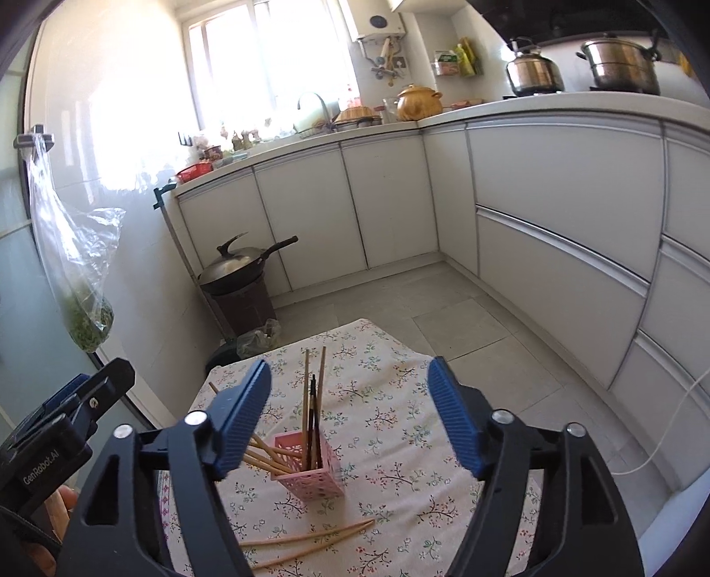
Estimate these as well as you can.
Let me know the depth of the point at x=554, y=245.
60.4 cm.
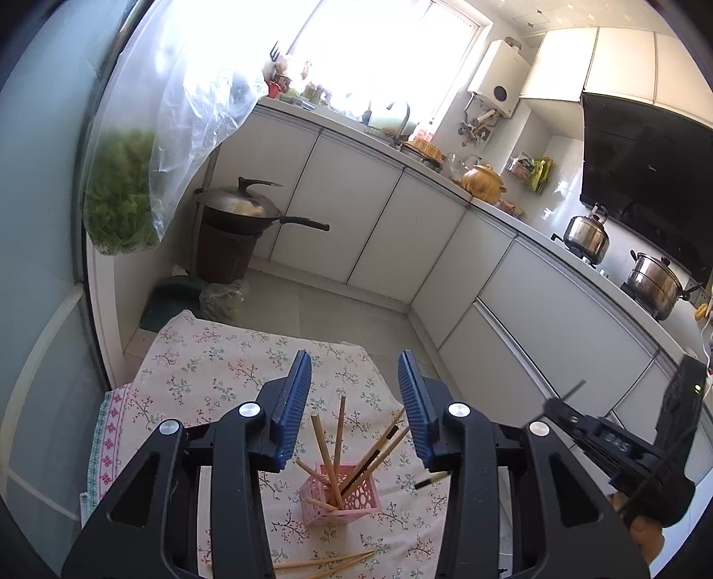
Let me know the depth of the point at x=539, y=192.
140.3 cm.
